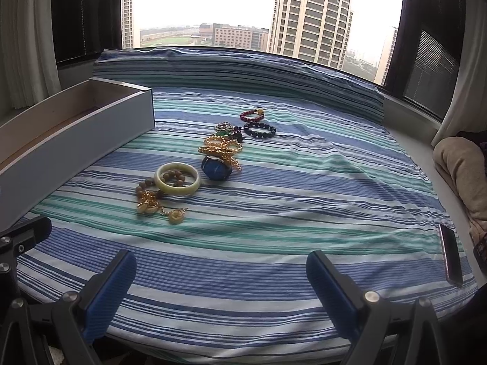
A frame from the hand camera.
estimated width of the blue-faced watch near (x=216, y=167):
5.0 cm
